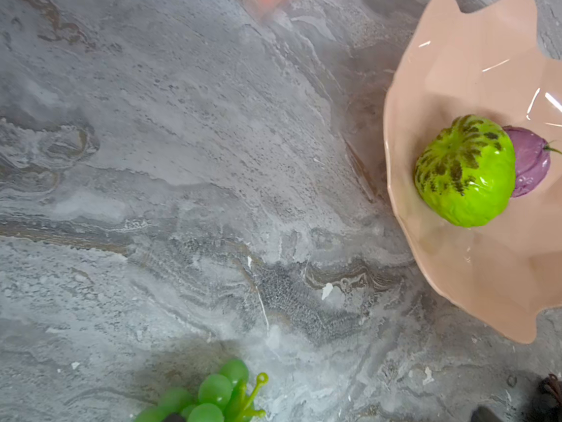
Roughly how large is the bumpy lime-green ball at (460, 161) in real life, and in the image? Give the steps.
Physical size: about 7.0 cm
Endpoints: (435, 138), (506, 205)
Apparent size = sqrt((506 - 435)^2 + (205 - 138)^2) = 98 px
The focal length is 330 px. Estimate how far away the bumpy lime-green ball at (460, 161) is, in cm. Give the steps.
Distance = focal length * physical size / apparent size = 330 * 7.0 / 98 = 23.6 cm
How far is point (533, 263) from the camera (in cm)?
30.2
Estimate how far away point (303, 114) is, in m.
0.254
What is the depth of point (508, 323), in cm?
24.6
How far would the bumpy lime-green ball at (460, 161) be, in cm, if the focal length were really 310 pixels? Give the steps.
Distance = focal length * physical size / apparent size = 310 * 7.0 / 98 = 22.1 cm
